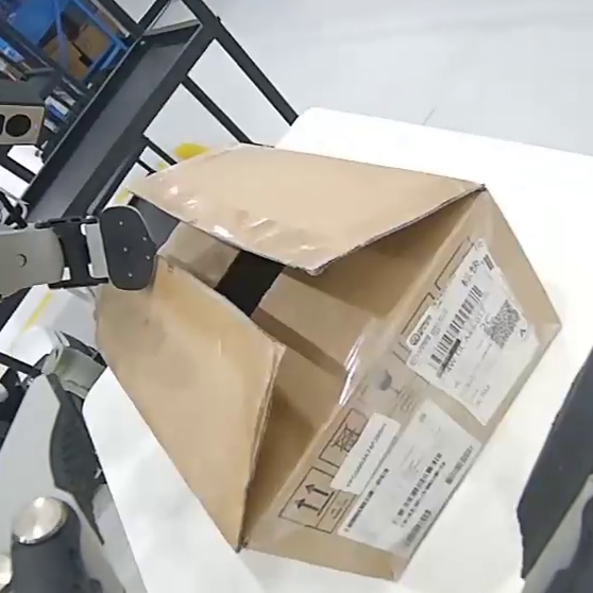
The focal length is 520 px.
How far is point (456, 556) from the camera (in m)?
0.365
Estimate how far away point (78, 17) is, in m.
3.141
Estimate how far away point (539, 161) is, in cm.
47.7
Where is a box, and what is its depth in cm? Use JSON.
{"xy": [335, 333], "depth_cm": 29.6}
